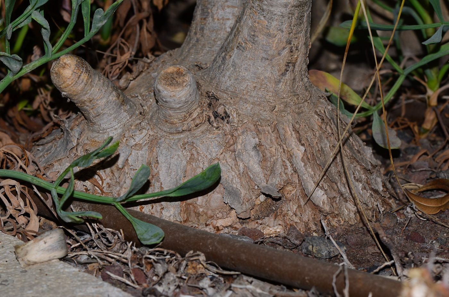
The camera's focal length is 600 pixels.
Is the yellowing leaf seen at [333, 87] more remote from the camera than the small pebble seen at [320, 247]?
yes
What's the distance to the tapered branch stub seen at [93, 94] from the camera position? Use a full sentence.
The tapered branch stub seen at [93, 94] has a depth from the camera of 43.3cm.
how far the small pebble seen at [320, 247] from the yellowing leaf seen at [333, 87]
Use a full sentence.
Measured in 3D, the distance from the small pebble seen at [320, 247] to the yellowing leaf seen at [333, 87] is 15.6cm.
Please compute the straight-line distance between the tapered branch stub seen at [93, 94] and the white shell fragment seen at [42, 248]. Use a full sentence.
The direct distance between the tapered branch stub seen at [93, 94] and the white shell fragment seen at [42, 248] works out to 11.7cm.
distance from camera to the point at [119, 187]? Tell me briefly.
The point at [119, 187] sits 44.0cm from the camera.
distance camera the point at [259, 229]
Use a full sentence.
The camera sees the point at [259, 229] at a depth of 43.8cm.
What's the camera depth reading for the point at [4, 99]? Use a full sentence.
Relative to the camera, the point at [4, 99] sits at a depth of 59.0cm.
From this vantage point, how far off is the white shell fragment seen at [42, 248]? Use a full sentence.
Measured from the camera, the white shell fragment seen at [42, 248] is 38.2cm away.
